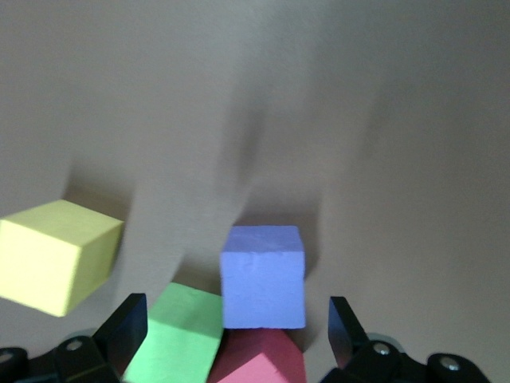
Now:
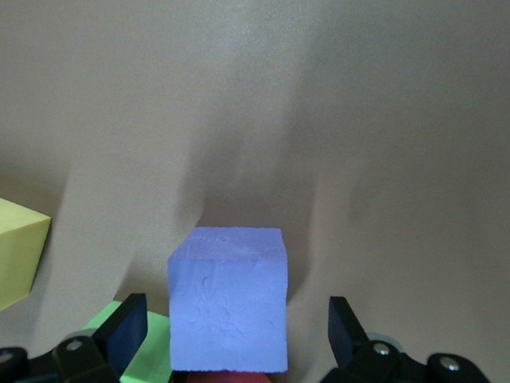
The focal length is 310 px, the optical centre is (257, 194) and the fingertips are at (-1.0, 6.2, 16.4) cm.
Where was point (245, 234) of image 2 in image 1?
[271, 231]
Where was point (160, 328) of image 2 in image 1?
[209, 301]
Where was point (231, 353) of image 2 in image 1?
[266, 315]
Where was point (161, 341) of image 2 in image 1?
[211, 311]
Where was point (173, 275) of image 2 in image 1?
[223, 263]
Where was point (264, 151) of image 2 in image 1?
[283, 168]
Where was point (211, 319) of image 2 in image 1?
[251, 293]
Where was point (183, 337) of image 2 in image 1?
[232, 306]
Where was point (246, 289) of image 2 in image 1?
[275, 272]
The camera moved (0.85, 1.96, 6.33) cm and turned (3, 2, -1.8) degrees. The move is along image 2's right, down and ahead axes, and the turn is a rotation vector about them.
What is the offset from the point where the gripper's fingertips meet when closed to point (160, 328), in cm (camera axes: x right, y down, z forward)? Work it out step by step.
Match in image 1: (209, 301)
Lens distortion: small
Without the rotation = (209, 301) rotated by (-3, -2, 1.8) degrees = (193, 318)
Shift in x = 193 - 160 = 33 px
Pixels from centre = 193 - 257 = -64 px
Depth = (focal length * move right - pixels from centre * move ahead) / shift = (310 * 0.85 - (-64) * 6.33) / 33 = (263.5 - (-405.12)) / 33 = 668.62 / 33 = 20.3 cm
Right of the camera = (x - centre x) * depth / focal length = (160 - 257) * 20.3 / 310 = -6.4 cm
Down from the camera = (y - centre y) * depth / focal length = (328 - 194) * 20.3 / 310 = 8.8 cm
From the fingertips = (right, down, depth) - fingertips = (-6.4, 8.8, 20.3) - (-1.0, 6.2, 16.4) = (-5.4, 2.6, 3.9) cm
Between the fingers? no
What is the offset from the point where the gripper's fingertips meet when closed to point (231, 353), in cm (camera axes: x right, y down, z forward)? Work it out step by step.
Match in image 1: (266, 315)
Lens distortion: small
Without the rotation = (266, 315) rotated by (-3, -2, 1.8) degrees = (251, 334)
Shift in x = 251 - 231 = 20 px
Pixels from centre = 251 - 257 = -6 px
Depth = (focal length * move right - pixels from centre * move ahead) / shift = (310 * 0.85 - (-6) * 6.33) / 20 = (263.5 - (-37.98)) / 20 = 301.48 / 20 = 15.1 cm
Right of the camera = (x - centre x) * depth / focal length = (231 - 257) * 15.1 / 310 = -1.3 cm
Down from the camera = (y - centre y) * depth / focal length = (353 - 194) * 15.1 / 310 = 7.7 cm
From the fingertips = (right, down, depth) - fingertips = (-1.3, 7.7, 15.1) - (-1.0, 6.2, 16.4) = (-0.3, 1.5, -1.3) cm
Between the fingers? maybe
